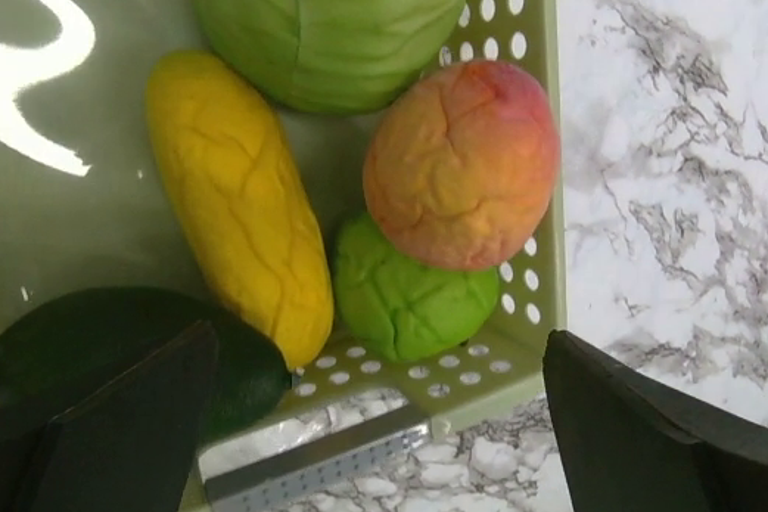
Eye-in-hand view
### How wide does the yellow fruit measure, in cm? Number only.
4.3

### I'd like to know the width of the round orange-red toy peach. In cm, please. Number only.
5.8

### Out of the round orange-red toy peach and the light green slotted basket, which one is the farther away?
light green slotted basket

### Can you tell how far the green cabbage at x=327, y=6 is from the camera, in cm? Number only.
15.0

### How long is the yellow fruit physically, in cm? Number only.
11.9

